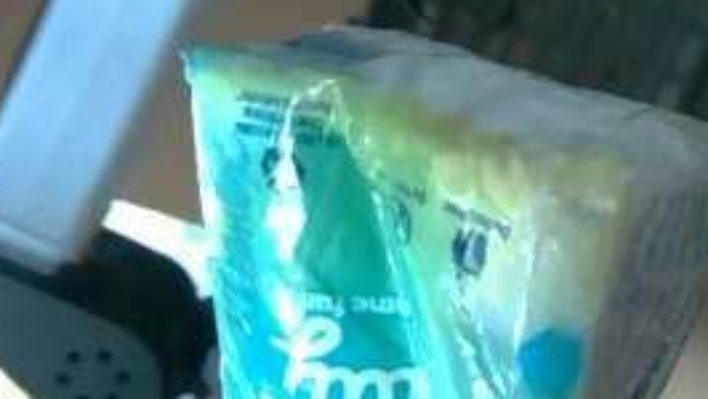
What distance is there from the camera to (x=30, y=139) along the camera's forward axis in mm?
419

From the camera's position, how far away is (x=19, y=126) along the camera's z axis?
1.370ft

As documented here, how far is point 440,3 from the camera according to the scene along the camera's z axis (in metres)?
0.565

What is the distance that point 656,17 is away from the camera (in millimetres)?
581

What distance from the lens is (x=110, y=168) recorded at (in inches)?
16.58

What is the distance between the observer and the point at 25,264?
0.437m

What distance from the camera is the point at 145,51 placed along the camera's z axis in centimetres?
40.0
